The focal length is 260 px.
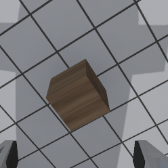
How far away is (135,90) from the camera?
8.91 inches

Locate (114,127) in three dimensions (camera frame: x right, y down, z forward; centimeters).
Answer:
(2.9, 4.1, 24.3)

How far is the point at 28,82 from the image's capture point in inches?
8.76

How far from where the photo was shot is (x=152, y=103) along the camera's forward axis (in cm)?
23.2

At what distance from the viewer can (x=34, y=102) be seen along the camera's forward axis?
23.1 centimetres

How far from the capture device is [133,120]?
0.240 metres

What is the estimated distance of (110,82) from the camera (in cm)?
22.3

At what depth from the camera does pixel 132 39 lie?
206 mm

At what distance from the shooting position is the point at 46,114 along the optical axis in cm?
23.6

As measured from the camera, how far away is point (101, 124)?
24.2cm
